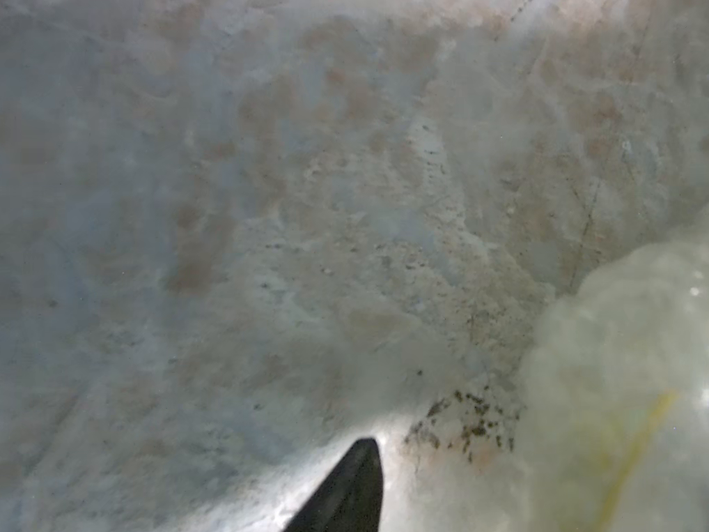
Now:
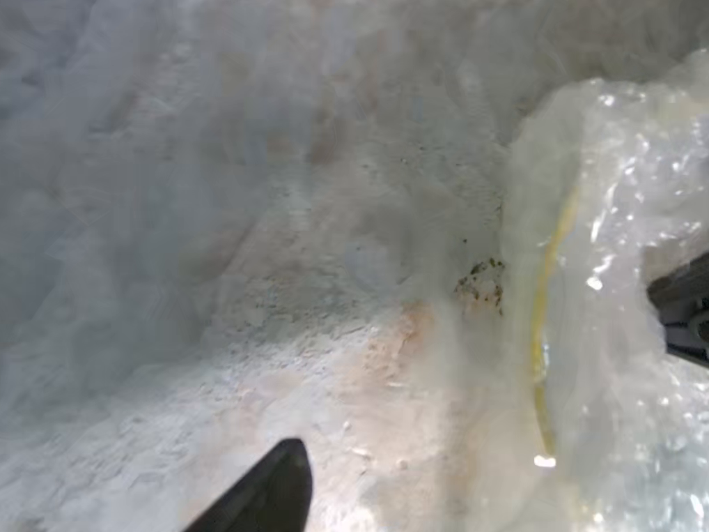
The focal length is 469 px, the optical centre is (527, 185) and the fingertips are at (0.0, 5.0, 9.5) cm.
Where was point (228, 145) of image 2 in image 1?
[21, 277]
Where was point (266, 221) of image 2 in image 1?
[100, 388]
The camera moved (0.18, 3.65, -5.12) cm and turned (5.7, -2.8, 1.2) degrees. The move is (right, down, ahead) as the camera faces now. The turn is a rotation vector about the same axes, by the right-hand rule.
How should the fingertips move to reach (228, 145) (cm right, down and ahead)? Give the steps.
Match in image 1: (21, 277)
Lens distortion: small
With the camera's turn undone = (21, 277) rotated by (-5.7, 2.8, -1.2) degrees = (59, 331)
Shift in y = 331 - 145 = 186 px
Pixels from centre = 331 - 185 = 146 px
Depth = (focal length * move down - pixels from centre * move ahead) / shift = (469 * 3.65 - 146 * (-5.12)) / 186 = (1711.85 - (-747.52)) / 186 = 2459.37 / 186 = 13.2 cm
Right of the camera = (x - centre x) * depth / focal length = (228 - 527) * 13.2 / 469 = -8.4 cm
Down from the camera = (y - centre y) * depth / focal length = (145 - 185) * 13.2 / 469 = -1.1 cm
Offset = (right, down, depth) - fingertips = (-8.4, -1.1, 13.2) - (0.0, 5.0, 9.5) = (-8.4, -6.1, 3.7) cm
Between the fingers? no
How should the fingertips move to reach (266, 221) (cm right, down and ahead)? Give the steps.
Match in image 1: (100, 388)
Lens distortion: small
With the camera's turn undone = (100, 388) rotated by (-5.7, 2.8, -1.2) degrees = (125, 445)
Shift in y = 445 - 221 = 224 px
Pixels from centre = 445 - 185 = 260 px
Depth = (focal length * move down - pixels from centre * move ahead) / shift = (469 * 3.65 - 260 * (-5.12)) / 224 = (1711.85 - (-1331.2)) / 224 = 3043.05 / 224 = 13.6 cm
Right of the camera = (x - centre x) * depth / focal length = (266 - 527) * 13.6 / 469 = -7.6 cm
Down from the camera = (y - centre y) * depth / focal length = (221 - 185) * 13.6 / 469 = 1.0 cm
Offset = (right, down, depth) - fingertips = (-7.6, 1.0, 13.6) - (0.0, 5.0, 9.5) = (-7.6, -4.0, 4.1) cm
Between the fingers? no
